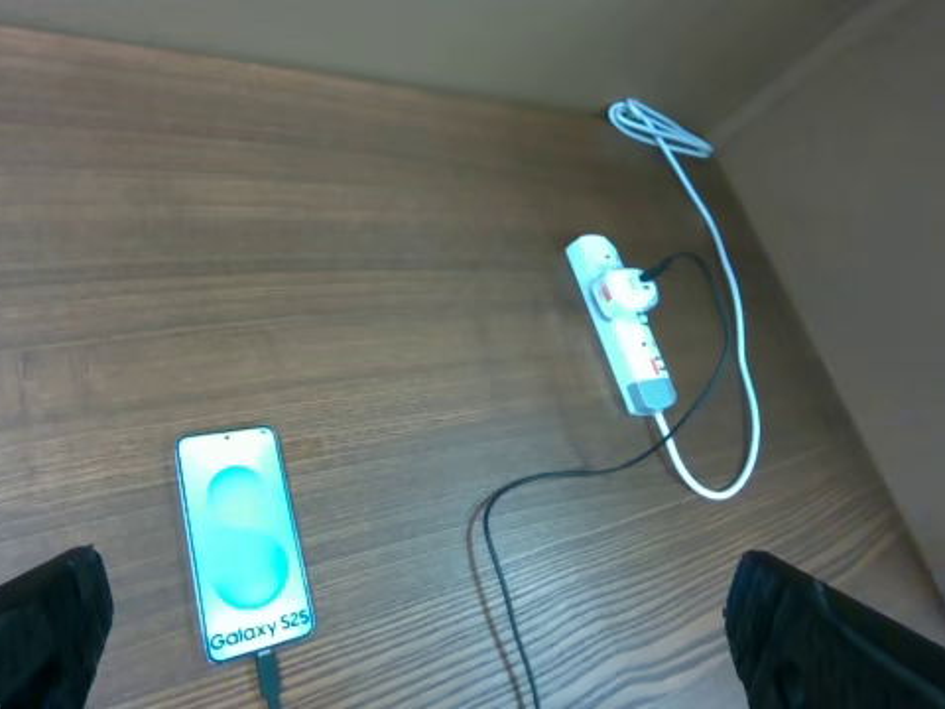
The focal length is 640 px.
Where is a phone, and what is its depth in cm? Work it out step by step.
Position in the image: (254, 601)
Opposite edges: (220, 431), (262, 648)
Span in the image = √((262 - 220)² + (648 - 431)²) = 221 px
Physical span ≈ 14.4 cm
Depth = focal length × physical span / span in the image = 640 × 14.4 / 221 = 41.7 cm
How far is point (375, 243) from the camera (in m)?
0.588
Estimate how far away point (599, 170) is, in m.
0.817
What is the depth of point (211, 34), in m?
0.566
